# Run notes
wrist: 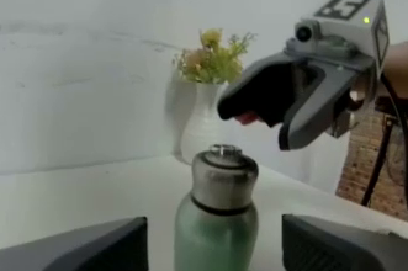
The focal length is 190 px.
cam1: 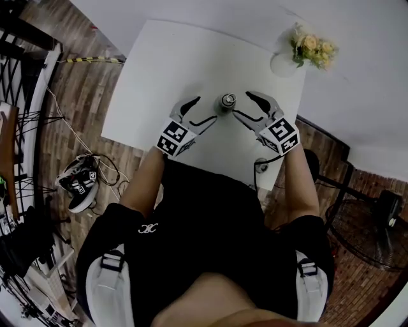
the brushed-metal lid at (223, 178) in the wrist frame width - 4.6 cm
